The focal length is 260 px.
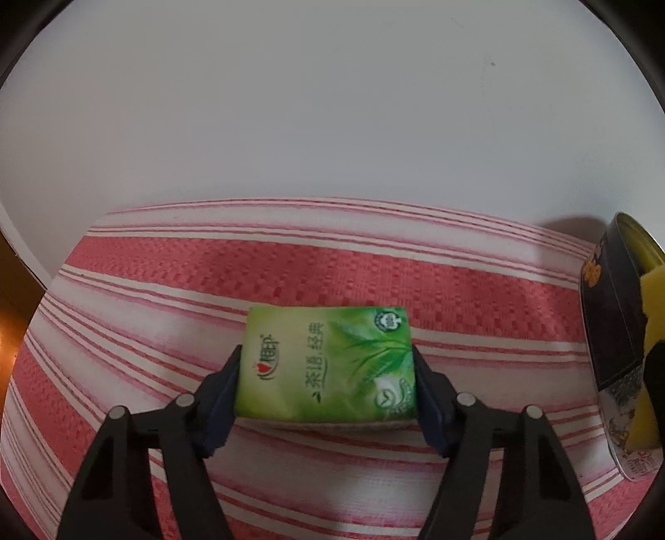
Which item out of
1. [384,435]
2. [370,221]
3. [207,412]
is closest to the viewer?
[207,412]

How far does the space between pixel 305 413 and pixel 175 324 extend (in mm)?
130

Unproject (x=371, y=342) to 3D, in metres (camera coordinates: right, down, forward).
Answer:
(0.017, 0.023, 0.101)

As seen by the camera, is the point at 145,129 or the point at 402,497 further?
the point at 145,129

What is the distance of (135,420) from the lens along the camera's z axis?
63mm

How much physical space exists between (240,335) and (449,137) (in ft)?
0.76

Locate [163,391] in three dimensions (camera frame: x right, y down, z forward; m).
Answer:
(-0.107, 0.067, 0.129)

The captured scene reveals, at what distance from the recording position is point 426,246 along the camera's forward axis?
0.19m

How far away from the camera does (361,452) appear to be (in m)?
0.11

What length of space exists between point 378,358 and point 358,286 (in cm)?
8.1

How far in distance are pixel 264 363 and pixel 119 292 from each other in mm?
200

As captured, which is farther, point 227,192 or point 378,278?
point 227,192

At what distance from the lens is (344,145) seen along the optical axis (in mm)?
206

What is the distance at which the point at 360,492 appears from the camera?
94 mm

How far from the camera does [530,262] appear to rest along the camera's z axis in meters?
0.18

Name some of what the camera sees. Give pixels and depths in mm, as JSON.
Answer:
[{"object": "green tissue pack", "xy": [324, 345], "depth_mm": 101}, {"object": "white wall", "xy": [333, 103], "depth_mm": 175}]

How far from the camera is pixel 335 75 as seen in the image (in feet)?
0.50

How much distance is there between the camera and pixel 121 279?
196mm
